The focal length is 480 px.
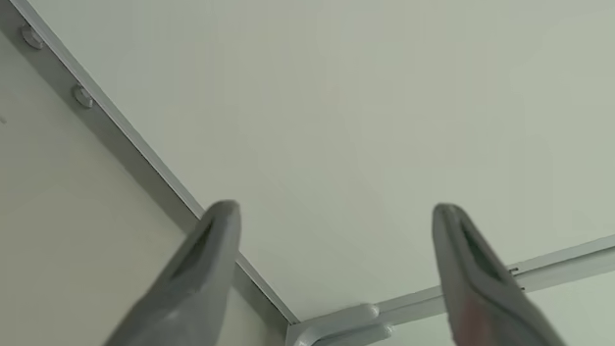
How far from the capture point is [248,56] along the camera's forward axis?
65.1 centimetres

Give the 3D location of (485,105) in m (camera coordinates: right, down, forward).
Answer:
(0.240, -0.091, 0.651)

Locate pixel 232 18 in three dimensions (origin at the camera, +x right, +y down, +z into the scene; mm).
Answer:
(-93, -194, 627)

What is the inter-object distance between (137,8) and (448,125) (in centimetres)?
43.8

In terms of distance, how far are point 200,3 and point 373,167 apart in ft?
1.060

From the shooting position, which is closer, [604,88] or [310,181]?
[604,88]

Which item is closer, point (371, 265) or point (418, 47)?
point (418, 47)

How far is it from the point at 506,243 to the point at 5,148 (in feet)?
2.408

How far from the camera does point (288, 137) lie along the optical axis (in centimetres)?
70.9

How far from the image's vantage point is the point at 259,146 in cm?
72.4

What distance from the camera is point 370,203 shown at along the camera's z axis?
75.9cm

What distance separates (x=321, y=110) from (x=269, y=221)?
218 mm

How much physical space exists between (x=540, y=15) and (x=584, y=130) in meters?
0.182

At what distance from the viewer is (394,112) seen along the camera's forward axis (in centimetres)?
67.2

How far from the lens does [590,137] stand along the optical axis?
0.656 m

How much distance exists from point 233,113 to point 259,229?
0.701 feet

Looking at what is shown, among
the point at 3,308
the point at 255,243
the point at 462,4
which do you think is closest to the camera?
the point at 3,308

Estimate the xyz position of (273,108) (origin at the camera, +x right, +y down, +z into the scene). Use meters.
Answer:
(-0.047, -0.090, 0.688)

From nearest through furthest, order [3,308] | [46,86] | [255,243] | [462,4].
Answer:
[3,308] → [462,4] → [46,86] → [255,243]

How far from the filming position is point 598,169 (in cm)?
68.2

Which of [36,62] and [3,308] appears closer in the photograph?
[3,308]

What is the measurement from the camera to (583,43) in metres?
0.589

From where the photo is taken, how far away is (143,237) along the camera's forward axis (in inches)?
28.43
